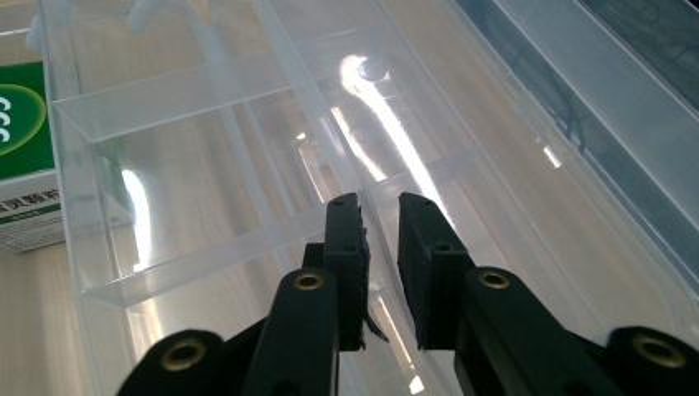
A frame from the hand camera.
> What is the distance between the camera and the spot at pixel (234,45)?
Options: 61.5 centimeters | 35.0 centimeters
35.0 centimeters
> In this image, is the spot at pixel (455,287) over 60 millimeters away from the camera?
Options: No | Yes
Yes
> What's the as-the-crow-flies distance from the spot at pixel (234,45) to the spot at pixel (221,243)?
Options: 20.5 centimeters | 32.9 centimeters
20.5 centimeters
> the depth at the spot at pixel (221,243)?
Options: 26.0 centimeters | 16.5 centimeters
26.0 centimeters
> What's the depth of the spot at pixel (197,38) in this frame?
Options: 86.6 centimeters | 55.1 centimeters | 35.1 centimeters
35.1 centimeters
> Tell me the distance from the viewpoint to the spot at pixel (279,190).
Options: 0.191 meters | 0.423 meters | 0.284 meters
0.284 meters
